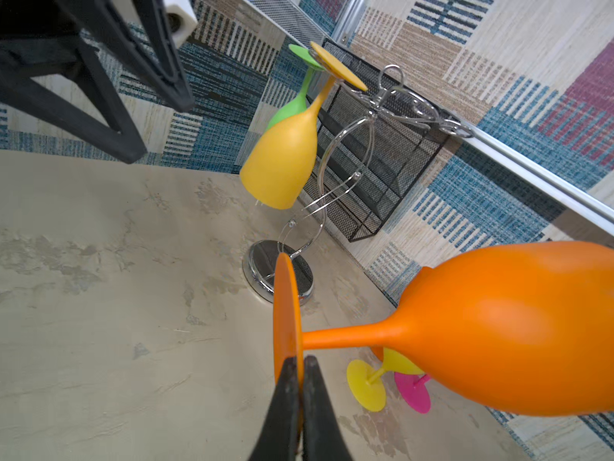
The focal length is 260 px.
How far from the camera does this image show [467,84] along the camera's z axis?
21.89 inches

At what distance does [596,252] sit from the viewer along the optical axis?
134 mm

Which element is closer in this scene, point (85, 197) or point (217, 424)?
point (217, 424)

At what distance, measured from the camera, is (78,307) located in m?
0.289

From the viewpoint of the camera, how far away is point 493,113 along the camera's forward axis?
535 mm

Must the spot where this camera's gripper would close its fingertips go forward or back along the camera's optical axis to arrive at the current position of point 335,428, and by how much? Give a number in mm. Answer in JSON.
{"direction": "back", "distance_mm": 31}

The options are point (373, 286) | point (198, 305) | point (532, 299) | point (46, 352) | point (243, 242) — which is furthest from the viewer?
point (373, 286)

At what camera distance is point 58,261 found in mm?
313

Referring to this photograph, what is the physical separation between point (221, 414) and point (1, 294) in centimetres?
26.0

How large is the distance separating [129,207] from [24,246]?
5.81 inches

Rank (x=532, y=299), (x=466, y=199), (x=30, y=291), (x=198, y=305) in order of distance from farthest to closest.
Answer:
1. (x=466, y=199)
2. (x=198, y=305)
3. (x=30, y=291)
4. (x=532, y=299)

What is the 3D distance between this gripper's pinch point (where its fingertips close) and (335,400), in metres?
0.340

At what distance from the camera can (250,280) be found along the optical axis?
455 millimetres

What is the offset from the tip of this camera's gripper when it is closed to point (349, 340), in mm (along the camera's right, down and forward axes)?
(22, 0, 30)

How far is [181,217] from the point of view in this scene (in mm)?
485

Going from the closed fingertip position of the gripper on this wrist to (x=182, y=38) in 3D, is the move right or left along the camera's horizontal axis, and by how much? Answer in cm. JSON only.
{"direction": "left", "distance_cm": 9.7}

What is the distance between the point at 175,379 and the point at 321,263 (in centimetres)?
39.4

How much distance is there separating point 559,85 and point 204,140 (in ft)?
2.468

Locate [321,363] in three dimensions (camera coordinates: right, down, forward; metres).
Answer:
(0.023, 0.196, 0.414)

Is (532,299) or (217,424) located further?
(217,424)

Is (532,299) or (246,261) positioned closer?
(532,299)

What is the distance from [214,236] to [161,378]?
0.256 m

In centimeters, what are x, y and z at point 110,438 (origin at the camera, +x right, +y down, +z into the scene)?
(-17.8, 17.5, 22.9)

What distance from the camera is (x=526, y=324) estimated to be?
0.376ft

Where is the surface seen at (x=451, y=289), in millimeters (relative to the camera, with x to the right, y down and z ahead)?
(72, 27, 132)

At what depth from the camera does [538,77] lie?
490 mm

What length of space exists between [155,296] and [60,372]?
118mm
